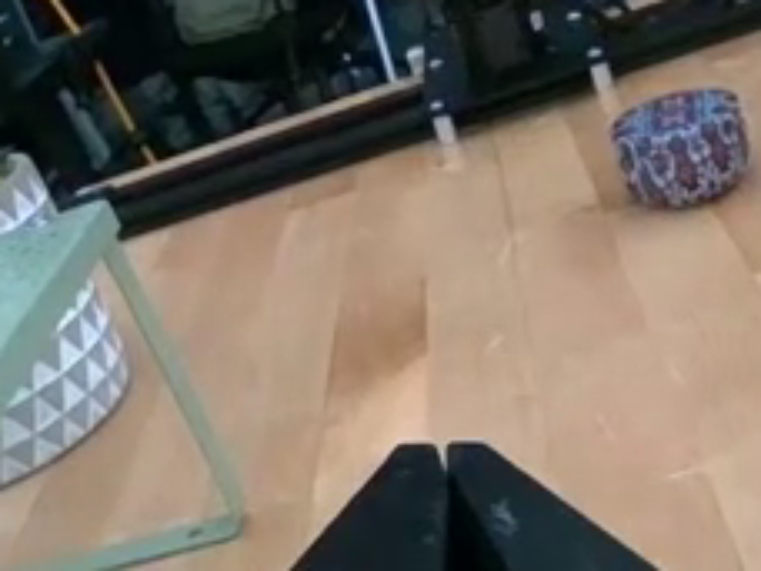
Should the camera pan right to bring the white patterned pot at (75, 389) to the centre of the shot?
no
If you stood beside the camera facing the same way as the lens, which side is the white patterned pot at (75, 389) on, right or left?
left
